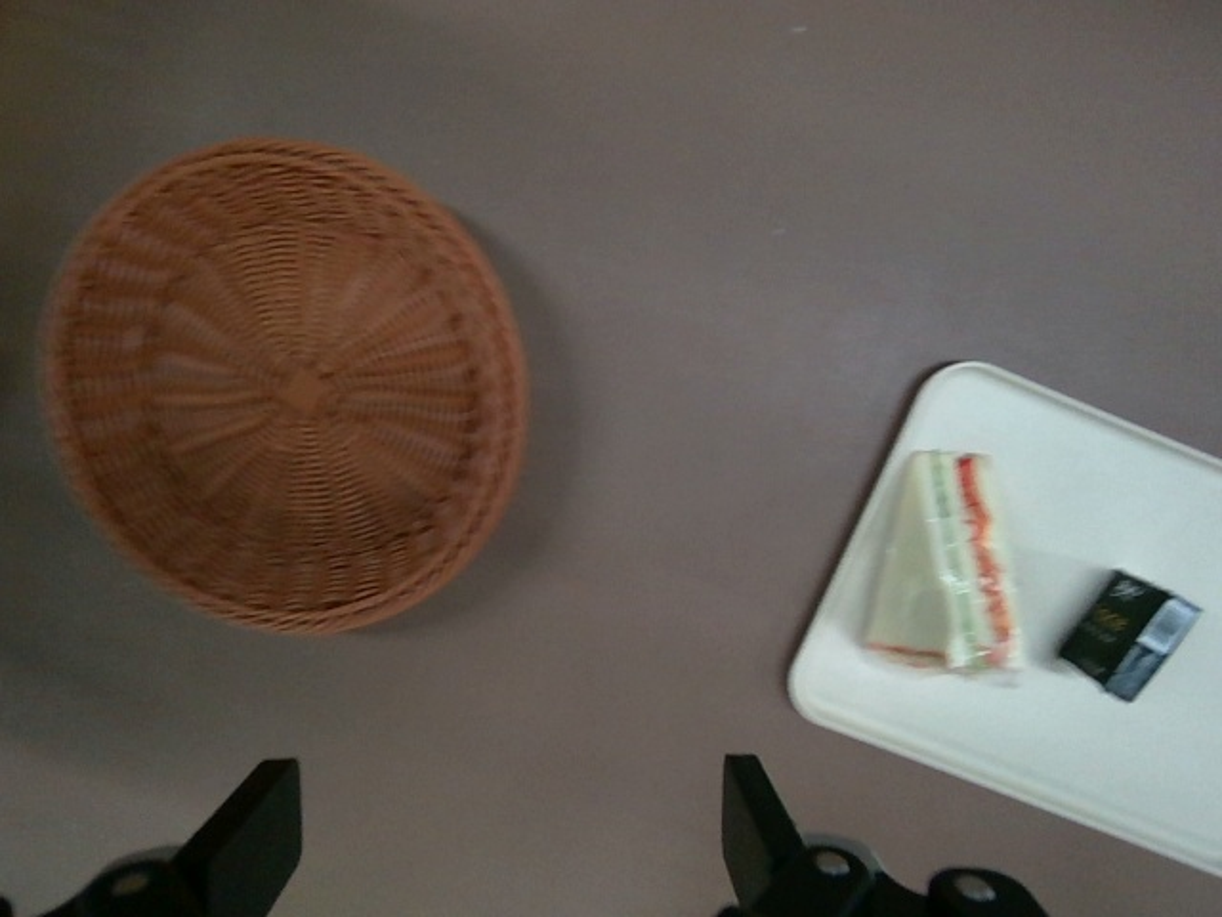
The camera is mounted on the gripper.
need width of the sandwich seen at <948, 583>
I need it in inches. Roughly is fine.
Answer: 3 inches
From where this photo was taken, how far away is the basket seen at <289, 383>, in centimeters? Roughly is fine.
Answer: 47 centimeters
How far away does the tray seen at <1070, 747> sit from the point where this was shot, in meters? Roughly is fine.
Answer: 0.51 meters
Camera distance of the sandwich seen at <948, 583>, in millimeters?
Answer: 429 millimeters
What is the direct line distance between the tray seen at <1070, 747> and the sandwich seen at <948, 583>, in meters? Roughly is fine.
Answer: 0.20 meters
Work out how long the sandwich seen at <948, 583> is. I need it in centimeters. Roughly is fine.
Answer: 13 centimeters
